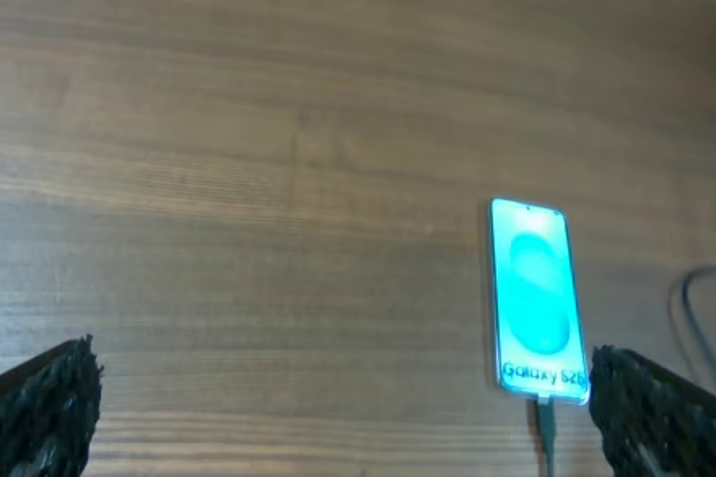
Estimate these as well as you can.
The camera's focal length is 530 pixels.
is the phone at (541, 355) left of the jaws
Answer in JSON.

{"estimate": false}

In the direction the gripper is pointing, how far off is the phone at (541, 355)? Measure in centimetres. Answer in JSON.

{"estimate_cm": 20.8}

